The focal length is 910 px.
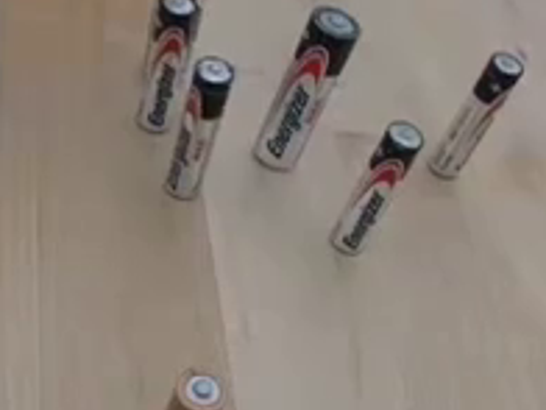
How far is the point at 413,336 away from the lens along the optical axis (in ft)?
0.808

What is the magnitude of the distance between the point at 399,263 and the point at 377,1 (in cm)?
12.5

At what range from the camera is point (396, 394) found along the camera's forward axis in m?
0.232

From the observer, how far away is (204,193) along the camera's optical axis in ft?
0.851

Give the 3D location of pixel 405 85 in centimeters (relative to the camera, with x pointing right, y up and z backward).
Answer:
(4.4, 4.0, -31.9)

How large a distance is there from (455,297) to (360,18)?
123mm

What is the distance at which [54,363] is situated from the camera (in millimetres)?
209

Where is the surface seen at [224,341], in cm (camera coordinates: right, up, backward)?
(-1.3, -3.5, -22.7)

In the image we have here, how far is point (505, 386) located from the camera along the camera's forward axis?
0.243 meters

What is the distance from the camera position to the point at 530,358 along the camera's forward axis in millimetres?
253

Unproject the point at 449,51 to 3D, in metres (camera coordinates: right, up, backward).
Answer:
(0.062, 0.054, -0.339)

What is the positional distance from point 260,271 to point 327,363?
32 mm

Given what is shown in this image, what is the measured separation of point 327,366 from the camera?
0.231m

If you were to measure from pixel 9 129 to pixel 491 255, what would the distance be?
0.145m

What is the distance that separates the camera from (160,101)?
0.866ft

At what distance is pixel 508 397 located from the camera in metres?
0.241
